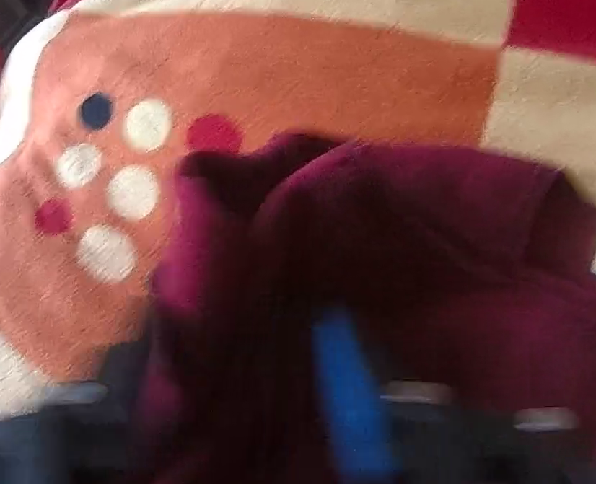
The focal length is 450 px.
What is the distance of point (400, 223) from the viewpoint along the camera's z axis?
14.9cm

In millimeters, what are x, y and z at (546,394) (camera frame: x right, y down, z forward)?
(82, 51, 124)

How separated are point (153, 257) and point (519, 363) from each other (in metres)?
0.178

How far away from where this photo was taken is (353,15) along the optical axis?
21.2 centimetres

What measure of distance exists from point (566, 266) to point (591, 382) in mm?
42

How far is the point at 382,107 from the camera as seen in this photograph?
0.192 metres

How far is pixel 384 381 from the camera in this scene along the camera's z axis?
0.277 feet

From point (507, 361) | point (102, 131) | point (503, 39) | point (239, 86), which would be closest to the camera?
point (507, 361)

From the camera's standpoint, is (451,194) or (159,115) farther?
(159,115)

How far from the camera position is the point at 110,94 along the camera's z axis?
259 mm

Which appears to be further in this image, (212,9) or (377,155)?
(212,9)

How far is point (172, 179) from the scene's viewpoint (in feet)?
0.748

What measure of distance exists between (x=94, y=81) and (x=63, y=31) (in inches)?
3.66

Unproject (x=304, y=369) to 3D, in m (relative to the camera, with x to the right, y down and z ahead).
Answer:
(0.003, 0.040, 0.138)

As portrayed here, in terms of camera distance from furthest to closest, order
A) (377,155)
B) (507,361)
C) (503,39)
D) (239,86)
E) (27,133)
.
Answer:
1. (27,133)
2. (239,86)
3. (503,39)
4. (377,155)
5. (507,361)

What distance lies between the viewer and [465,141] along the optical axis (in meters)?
0.175

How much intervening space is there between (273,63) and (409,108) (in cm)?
7.7

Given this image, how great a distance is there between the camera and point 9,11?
65.83 inches

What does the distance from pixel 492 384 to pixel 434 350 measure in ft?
0.077

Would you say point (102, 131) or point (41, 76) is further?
point (41, 76)

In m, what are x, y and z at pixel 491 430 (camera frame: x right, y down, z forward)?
(0.036, 0.035, 0.071)

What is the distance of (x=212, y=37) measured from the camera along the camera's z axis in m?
0.238

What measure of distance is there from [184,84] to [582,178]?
207 millimetres
